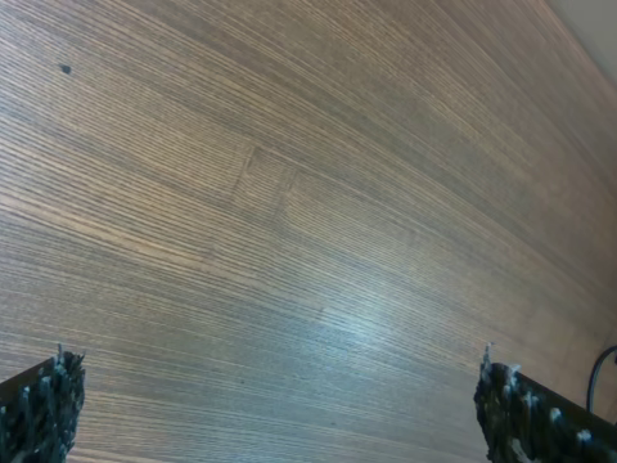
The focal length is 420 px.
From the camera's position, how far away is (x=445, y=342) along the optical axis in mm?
409

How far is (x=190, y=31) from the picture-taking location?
0.854 feet

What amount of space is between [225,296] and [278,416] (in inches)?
4.24

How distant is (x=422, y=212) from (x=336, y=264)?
0.329 feet

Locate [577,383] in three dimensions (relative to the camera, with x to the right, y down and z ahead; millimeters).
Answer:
(344, 195, 547)

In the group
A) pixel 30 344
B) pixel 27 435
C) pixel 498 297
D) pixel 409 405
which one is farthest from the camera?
pixel 498 297

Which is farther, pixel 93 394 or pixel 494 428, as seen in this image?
pixel 93 394

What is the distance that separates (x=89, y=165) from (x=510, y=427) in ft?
0.787

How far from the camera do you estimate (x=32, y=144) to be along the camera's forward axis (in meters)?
0.221

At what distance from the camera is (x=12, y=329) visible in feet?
0.732

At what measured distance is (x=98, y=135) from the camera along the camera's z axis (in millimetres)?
238

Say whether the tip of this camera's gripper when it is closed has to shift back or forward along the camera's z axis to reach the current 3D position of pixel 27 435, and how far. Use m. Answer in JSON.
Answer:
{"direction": "back", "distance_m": 0.021}

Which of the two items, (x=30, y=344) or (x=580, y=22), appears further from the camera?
(x=580, y=22)

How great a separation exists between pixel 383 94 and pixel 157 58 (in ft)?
0.590

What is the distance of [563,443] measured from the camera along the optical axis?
70 mm

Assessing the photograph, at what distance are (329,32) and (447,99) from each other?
0.133 metres

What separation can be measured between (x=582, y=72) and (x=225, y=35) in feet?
1.411

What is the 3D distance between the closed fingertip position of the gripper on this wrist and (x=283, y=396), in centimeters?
24.4

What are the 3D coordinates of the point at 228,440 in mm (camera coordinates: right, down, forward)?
(-59, 152, 299)

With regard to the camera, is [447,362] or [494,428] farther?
[447,362]

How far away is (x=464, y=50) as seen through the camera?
1.271 feet

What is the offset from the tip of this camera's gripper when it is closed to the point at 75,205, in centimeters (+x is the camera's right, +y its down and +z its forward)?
(-13.0, -4.9, 14.0)

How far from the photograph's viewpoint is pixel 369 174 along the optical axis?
34.3 centimetres

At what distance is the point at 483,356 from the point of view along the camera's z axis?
44.3 cm

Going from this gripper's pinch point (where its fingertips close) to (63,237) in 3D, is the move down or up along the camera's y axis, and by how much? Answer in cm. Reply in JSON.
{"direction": "up", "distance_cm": 3.1}

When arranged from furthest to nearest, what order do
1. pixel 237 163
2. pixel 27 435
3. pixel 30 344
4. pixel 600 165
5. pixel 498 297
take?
pixel 600 165 > pixel 498 297 > pixel 237 163 > pixel 30 344 > pixel 27 435

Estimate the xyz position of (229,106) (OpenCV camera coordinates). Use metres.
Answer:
(-0.053, -0.084, 0.278)
